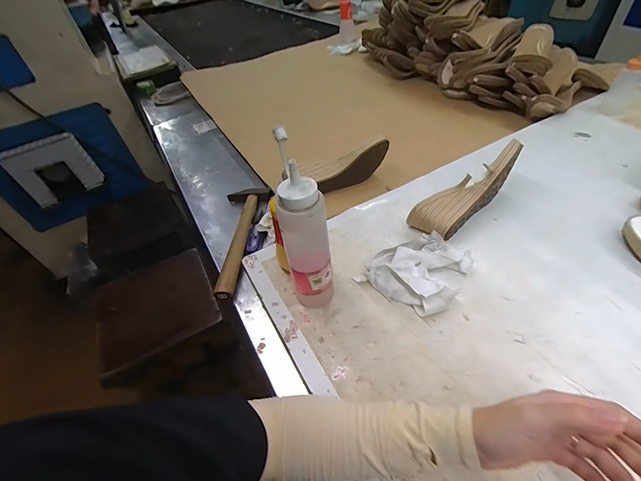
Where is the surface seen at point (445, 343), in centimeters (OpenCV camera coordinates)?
(16.1, 13.3, 41.3)

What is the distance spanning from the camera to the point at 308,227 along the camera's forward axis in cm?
37.0

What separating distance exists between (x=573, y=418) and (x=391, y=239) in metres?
0.368

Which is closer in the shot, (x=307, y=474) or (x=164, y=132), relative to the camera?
(x=307, y=474)

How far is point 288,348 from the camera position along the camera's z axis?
1.415 ft

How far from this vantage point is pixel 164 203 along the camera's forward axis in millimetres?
1380

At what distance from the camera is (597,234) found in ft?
1.663

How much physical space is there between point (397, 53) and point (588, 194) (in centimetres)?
80.2

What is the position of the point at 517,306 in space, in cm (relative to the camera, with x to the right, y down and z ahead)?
(27.1, 9.1, 44.2)

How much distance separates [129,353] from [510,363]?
774 millimetres

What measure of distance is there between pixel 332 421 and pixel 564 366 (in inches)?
11.35

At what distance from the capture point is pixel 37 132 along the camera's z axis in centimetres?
105.5

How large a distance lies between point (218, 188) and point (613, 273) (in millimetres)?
746

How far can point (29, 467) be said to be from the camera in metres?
0.142

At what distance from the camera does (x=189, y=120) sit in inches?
40.63

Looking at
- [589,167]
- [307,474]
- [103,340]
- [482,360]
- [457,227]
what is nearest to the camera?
[307,474]

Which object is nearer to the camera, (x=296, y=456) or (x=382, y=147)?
(x=296, y=456)

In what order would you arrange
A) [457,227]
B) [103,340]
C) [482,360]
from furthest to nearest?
[103,340]
[457,227]
[482,360]

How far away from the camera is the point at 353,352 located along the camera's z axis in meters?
0.419

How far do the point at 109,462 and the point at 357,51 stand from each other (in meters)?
1.534

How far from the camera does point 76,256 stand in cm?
119.1

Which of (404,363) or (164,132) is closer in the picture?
(404,363)

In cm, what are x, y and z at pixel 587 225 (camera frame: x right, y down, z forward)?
(43.4, -2.4, 52.2)
